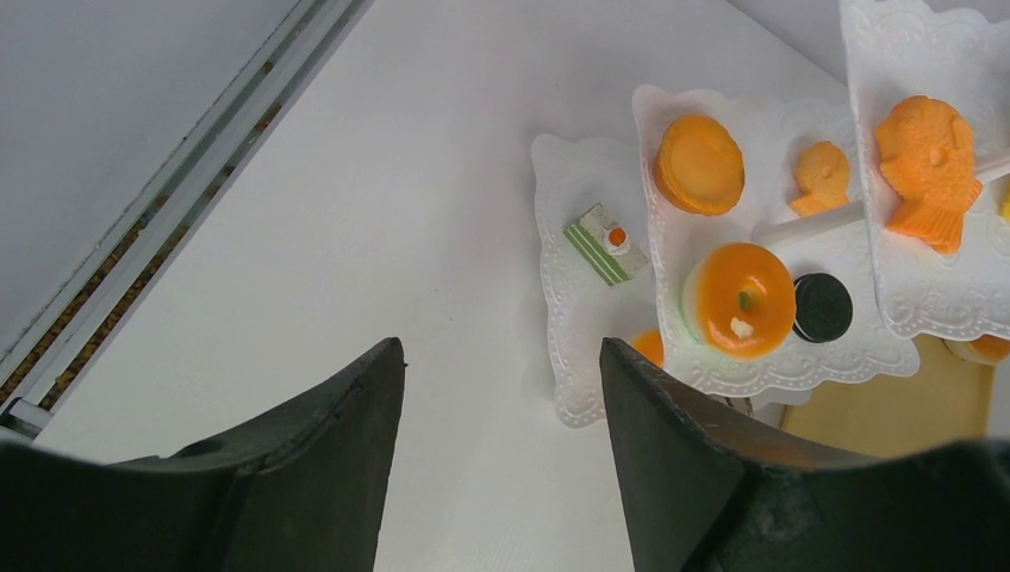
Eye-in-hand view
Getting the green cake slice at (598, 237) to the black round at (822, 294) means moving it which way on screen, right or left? right
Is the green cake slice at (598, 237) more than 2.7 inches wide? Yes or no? no
